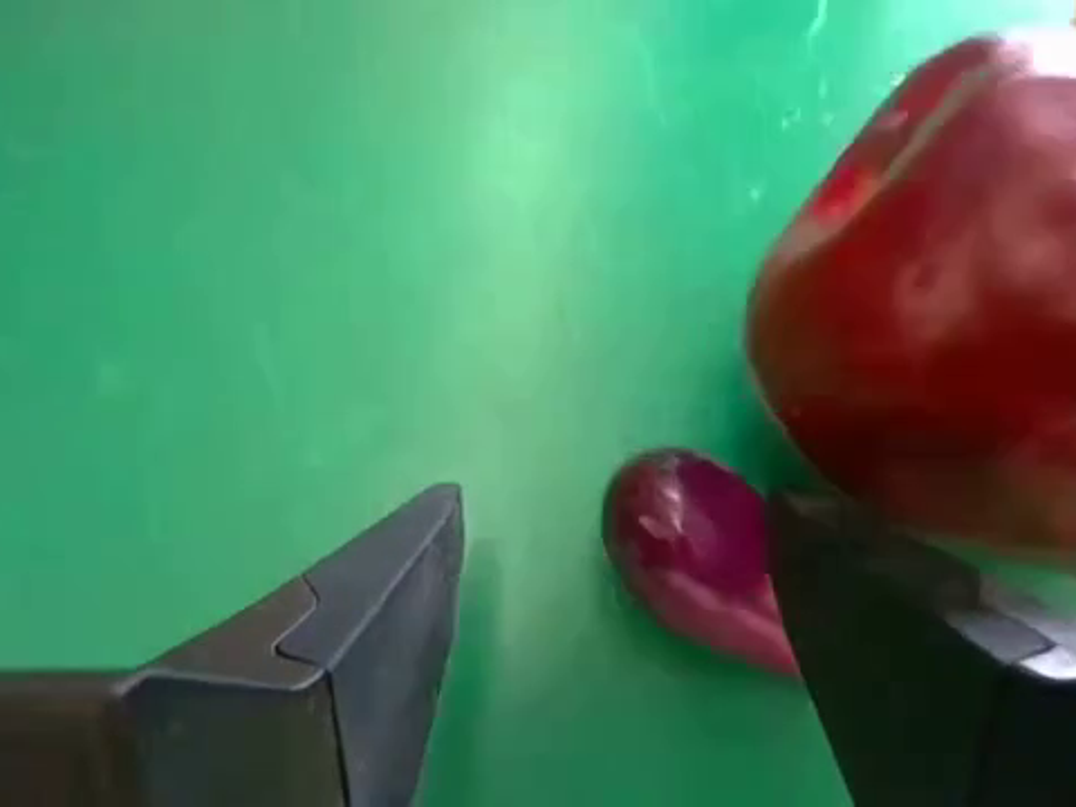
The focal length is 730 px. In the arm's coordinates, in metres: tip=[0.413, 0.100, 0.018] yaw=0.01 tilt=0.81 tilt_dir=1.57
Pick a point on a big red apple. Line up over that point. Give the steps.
Big red apple: at (1036, 314)
Spot straight below the gripper: (630, 555)
Offset right in the image: about 0.040 m
Offset up in the image: about 0.013 m
Image right, in the arm's axes = (cos(yaw), sin(yaw)) = (cos(0.01), sin(0.01)) = (1.000, 0.010)
Image up, in the arm's axes = (-sin(yaw), cos(yaw)) = (-0.010, 1.000)
Move = offset right * image right + offset up * image up = 0.040 * (1.000, 0.010) + 0.013 * (-0.010, 1.000) = (0.040, 0.013) m
Goal = tip + move = (0.413, 0.100) + (0.040, 0.013) = (0.453, 0.113) m
Length of the move = sqrt(0.040^2 + 0.013^2) = 0.042 m
Lined up already (within 0.02 m)? 0.042 >= 0.02, so no
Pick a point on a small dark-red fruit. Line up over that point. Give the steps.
Small dark-red fruit: at (691, 557)
Spot straight below the gripper: (630, 555)
Offset right in the image: about 0.010 m
Offset up in the image: about -0.001 m
Image right, in the arm's axes = (cos(yaw), sin(yaw)) = (cos(0.01), sin(0.01)) = (1.000, 0.010)
Image up, in the arm's axes = (-sin(yaw), cos(yaw)) = (-0.010, 1.000)
Move = offset right * image right + offset up * image up = 0.010 * (1.000, 0.010) + (-0.001) * (-0.010, 1.000) = (0.010, -0.001) m
Goal = tip + move = (0.413, 0.100) + (0.010, -0.001) = (0.423, 0.099) m
Length of the move = sqrt(0.010^2 + (-0.001)^2) = 0.010 m
Lined up already (within 0.02 m)? 0.010 < 0.02, so yes
